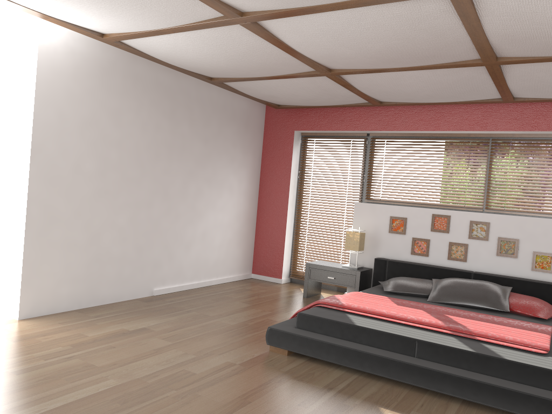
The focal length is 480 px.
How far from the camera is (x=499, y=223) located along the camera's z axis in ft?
16.7

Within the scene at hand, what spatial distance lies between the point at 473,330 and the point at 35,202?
11.7 feet

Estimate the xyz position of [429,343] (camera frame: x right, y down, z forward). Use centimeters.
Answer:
(103, 91, 319)

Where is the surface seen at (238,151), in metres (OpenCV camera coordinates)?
(-0.49, -0.73, 6.31)

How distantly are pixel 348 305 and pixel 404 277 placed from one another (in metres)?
1.32

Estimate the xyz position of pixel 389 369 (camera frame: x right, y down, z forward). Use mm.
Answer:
(751, 1075, 3163)

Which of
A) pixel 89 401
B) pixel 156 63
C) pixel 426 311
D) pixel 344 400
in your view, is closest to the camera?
pixel 89 401

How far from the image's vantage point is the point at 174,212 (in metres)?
5.38

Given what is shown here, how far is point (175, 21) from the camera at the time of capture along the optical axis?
3.37 m

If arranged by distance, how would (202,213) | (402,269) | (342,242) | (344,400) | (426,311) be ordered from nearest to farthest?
(344,400), (426,311), (402,269), (202,213), (342,242)

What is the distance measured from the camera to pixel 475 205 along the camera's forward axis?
552cm

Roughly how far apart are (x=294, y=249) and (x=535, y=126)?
10.9ft

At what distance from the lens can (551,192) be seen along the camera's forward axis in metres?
5.09

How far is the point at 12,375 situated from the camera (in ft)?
9.29

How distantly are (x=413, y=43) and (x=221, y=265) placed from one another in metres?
3.82

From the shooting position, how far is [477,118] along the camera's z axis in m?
5.31

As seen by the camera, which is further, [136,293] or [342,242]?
[342,242]

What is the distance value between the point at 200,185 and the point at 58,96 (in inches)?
79.6

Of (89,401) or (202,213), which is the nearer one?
(89,401)

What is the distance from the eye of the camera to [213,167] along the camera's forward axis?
5.90 meters

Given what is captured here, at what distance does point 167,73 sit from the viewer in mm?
5105

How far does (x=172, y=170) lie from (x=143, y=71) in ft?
3.58

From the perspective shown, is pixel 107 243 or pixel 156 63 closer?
pixel 107 243
